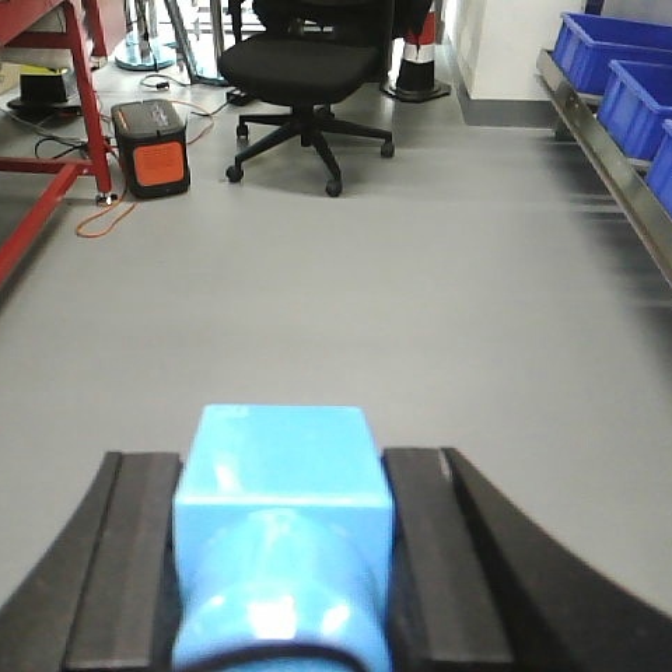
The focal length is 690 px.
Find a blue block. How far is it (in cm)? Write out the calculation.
Position in the image: (283, 504)
Edges: (174, 535), (391, 540)
Span in pixels = √((391 − 174)² + (540 − 535)²) = 217 px
Actual span ≈ 3.0 cm
Depth = focal length × actual span ÷ span in pixels = 690 × 3.0 ÷ 217 = 9.5 cm
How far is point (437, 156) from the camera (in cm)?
260.5
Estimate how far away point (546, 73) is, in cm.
241.0
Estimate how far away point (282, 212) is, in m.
2.320
